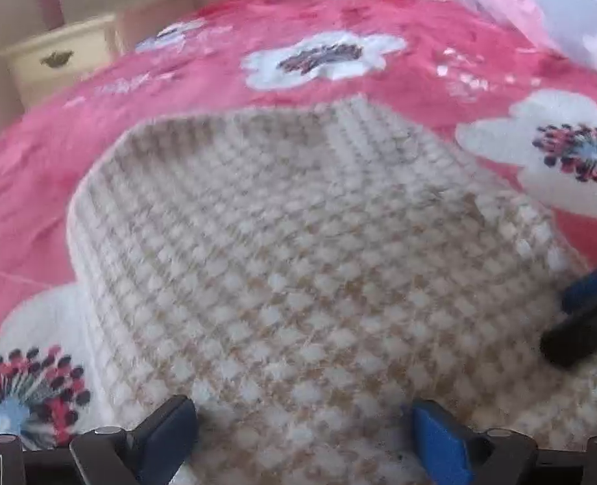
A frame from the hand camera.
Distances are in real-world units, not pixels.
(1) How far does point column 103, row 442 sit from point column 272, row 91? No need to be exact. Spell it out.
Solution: Fifty-four centimetres.
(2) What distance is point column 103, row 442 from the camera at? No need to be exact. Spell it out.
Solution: Nine centimetres.
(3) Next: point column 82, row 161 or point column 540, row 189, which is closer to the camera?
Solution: Point column 540, row 189.
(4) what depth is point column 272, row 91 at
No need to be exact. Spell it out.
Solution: Fifty-nine centimetres.
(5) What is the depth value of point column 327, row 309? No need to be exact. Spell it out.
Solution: Eighteen centimetres.
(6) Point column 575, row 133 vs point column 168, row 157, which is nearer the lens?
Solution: Point column 168, row 157.
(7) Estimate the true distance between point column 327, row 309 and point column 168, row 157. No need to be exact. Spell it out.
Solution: Eighteen centimetres.
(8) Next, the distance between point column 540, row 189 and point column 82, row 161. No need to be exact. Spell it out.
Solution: Forty-eight centimetres.
